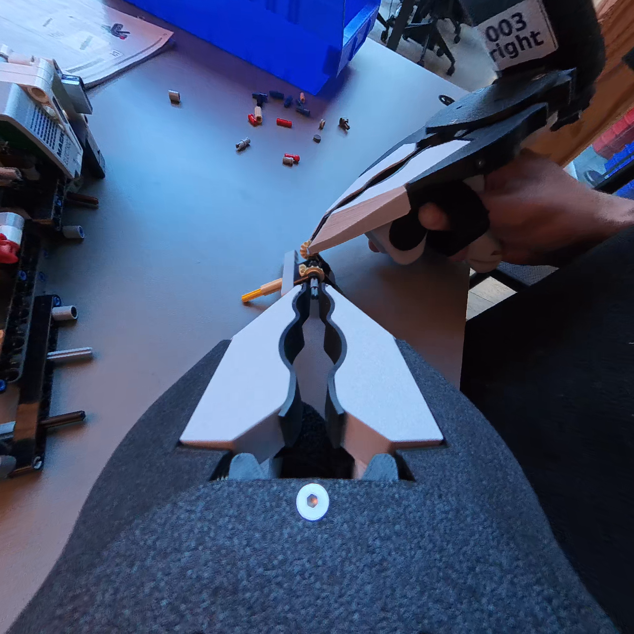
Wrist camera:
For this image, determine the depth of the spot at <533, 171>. 169 millimeters
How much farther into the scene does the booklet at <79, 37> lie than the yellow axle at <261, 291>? 73 millimeters
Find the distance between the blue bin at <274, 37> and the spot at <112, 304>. 323 millimeters
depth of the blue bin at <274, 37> 281 millimeters
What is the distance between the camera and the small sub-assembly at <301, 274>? 161 millimeters
